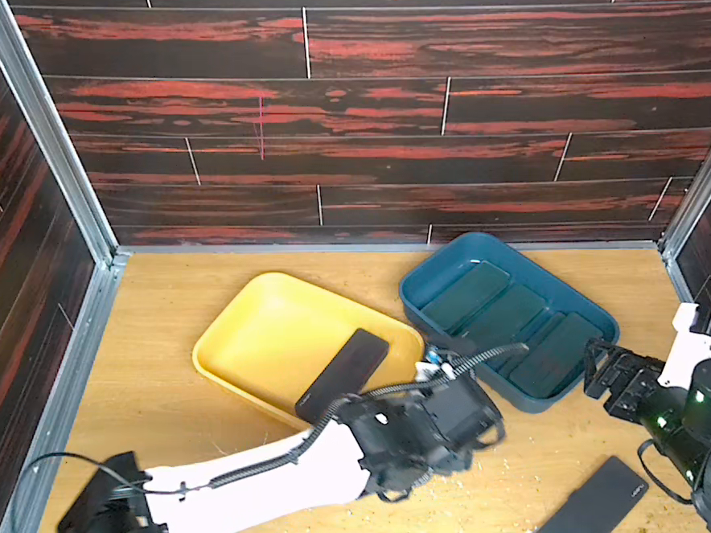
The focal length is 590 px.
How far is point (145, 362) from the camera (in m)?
1.06
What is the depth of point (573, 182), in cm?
113.1
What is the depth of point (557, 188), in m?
1.13
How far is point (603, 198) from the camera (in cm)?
115.9
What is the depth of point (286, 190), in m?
1.14
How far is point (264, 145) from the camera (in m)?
1.05
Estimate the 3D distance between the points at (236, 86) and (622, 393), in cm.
74.3
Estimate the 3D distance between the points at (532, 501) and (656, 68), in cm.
71.2
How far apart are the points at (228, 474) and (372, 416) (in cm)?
14.6
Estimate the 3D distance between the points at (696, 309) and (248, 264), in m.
0.84
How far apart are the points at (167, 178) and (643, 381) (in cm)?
86.8
